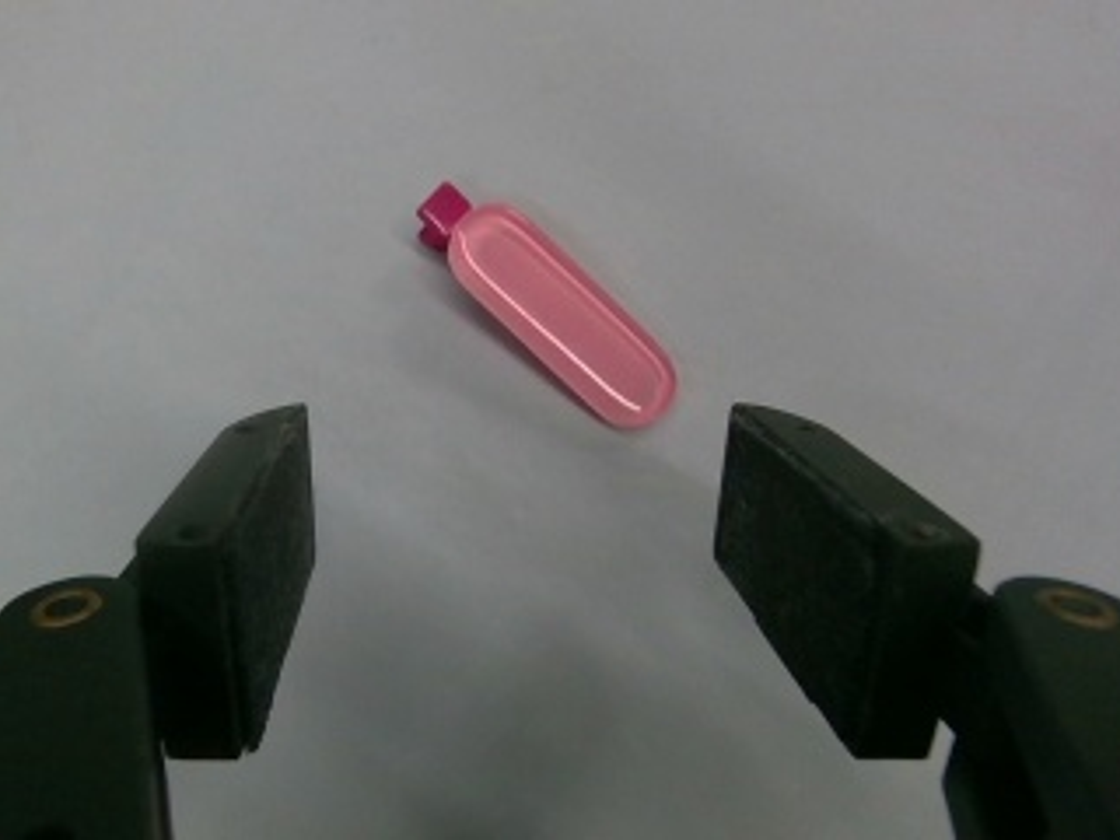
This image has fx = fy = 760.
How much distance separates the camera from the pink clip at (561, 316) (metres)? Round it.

Roughly 0.13m from the viewpoint.

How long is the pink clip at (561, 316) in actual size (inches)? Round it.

About 2in, I think.

